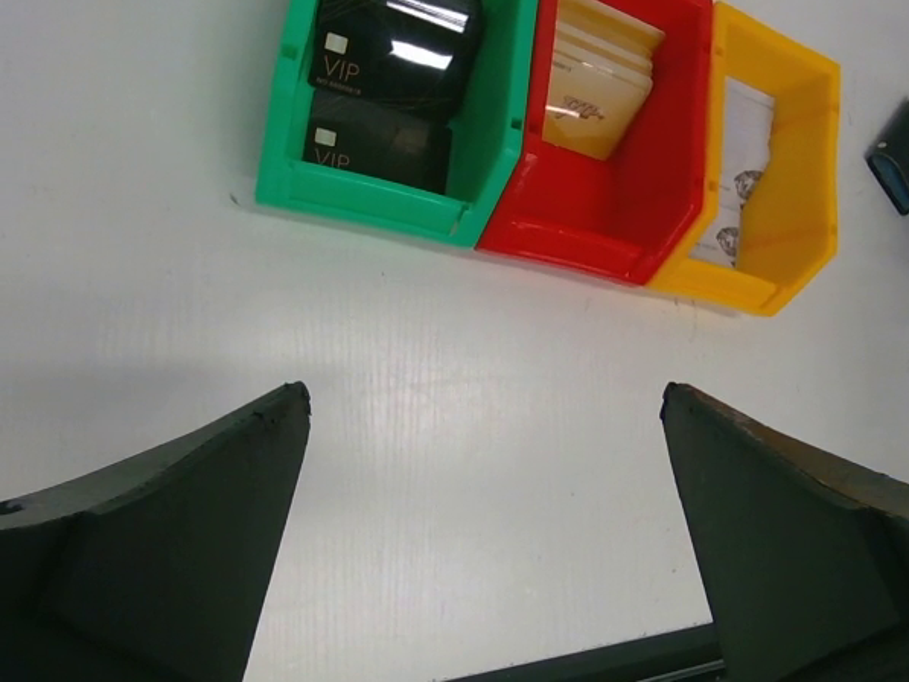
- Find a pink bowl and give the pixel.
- No pink bowl in this image.
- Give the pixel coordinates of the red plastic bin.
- 571,248
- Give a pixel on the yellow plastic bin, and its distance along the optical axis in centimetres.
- 746,279, 40.7 centimeters
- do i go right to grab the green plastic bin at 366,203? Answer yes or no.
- No.
